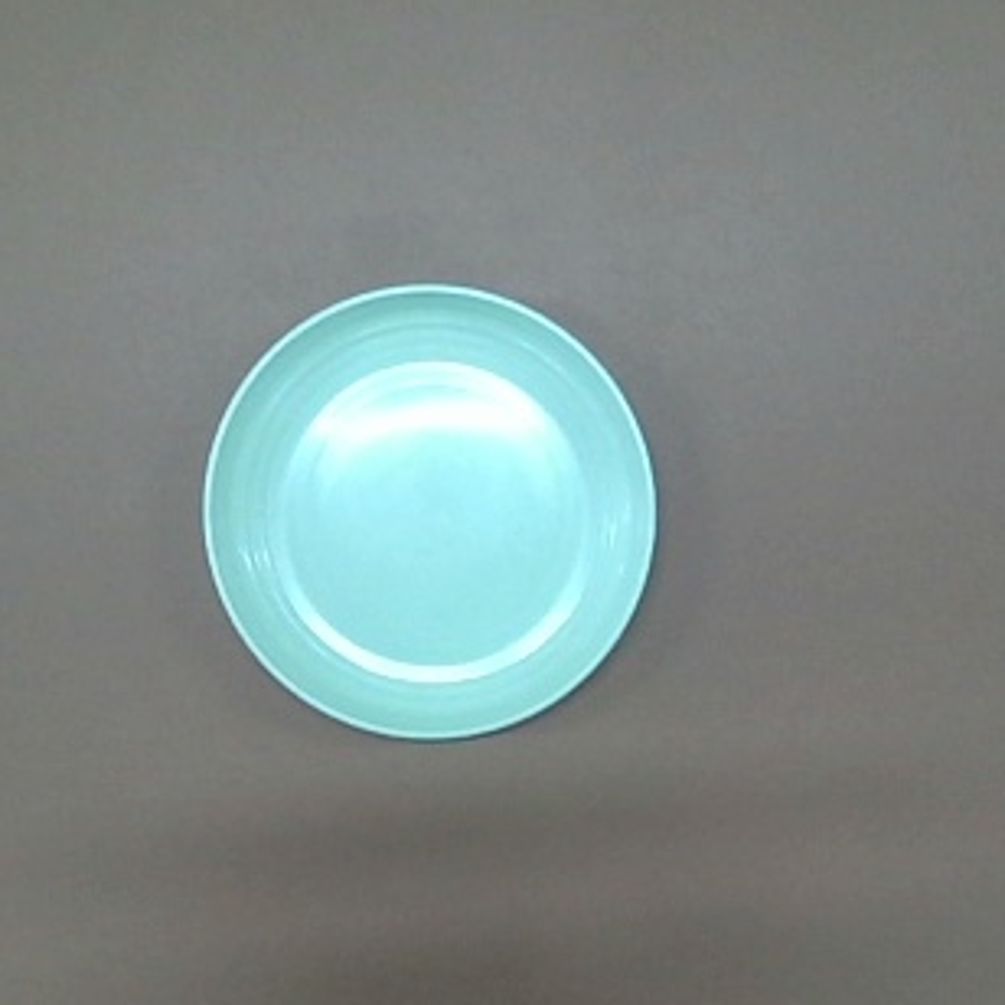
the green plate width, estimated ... 197 mm
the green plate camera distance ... 572 mm
